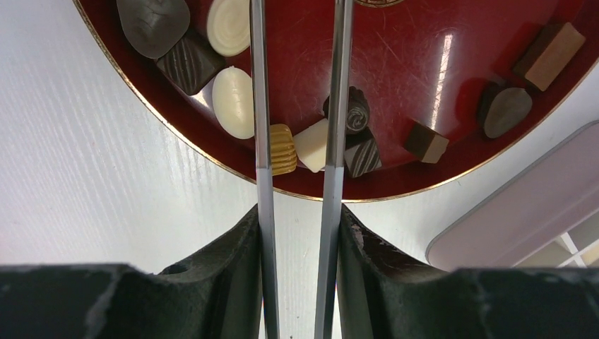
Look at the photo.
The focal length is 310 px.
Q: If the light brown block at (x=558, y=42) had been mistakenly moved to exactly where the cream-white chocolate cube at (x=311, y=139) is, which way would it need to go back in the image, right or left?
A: Right.
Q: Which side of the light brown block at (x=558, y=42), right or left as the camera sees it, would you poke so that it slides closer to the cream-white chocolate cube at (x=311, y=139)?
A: Right.
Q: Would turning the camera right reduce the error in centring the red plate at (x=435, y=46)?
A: Yes.
